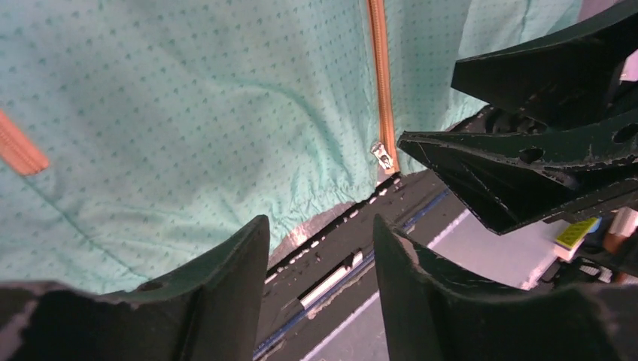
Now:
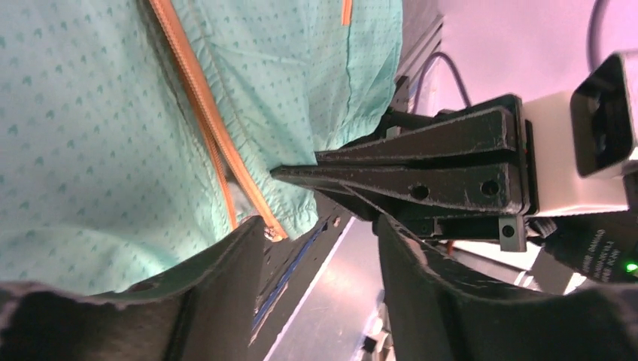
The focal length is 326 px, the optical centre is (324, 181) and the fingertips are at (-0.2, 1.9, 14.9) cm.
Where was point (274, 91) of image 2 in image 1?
[446, 40]
